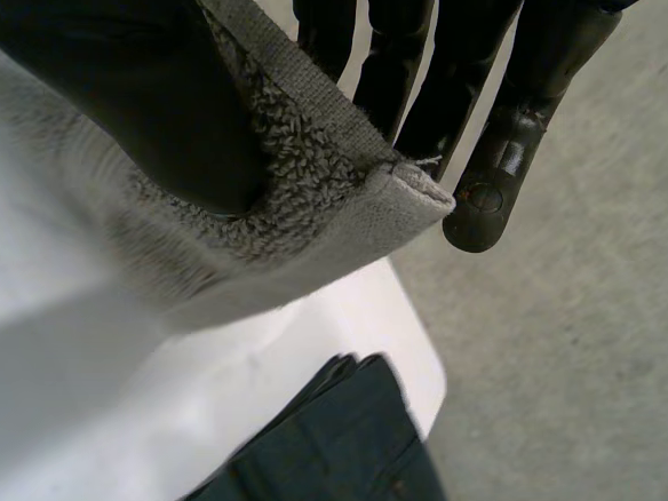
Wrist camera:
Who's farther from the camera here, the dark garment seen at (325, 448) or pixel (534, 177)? Pixel (534, 177)
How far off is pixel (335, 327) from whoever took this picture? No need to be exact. About 56 cm
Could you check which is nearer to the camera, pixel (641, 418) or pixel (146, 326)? Pixel (146, 326)
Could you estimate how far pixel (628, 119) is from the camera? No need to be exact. About 57 cm
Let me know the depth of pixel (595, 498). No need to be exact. About 72 cm
